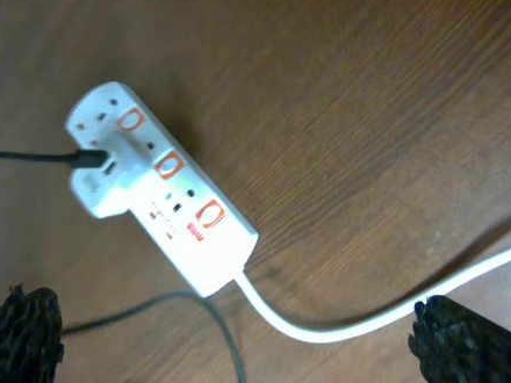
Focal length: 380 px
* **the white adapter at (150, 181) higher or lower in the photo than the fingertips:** higher
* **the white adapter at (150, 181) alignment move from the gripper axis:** left by 8.0 centimeters / down by 6.7 centimeters
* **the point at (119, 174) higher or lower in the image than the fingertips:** higher
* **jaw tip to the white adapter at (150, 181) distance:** 23.8 centimeters
